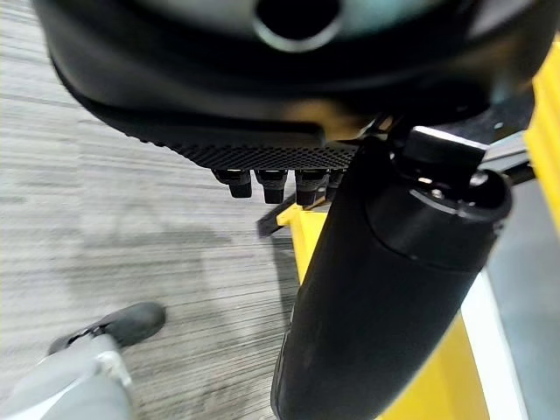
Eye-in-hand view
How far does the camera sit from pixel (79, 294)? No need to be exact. 0.48 meters.
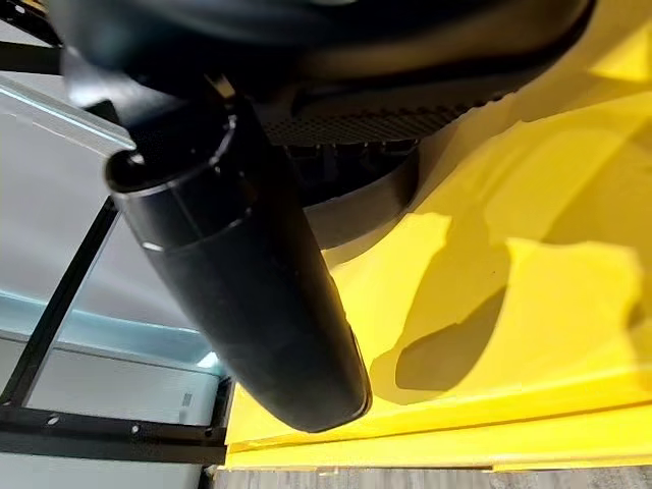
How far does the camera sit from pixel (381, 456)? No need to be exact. 0.14 meters.
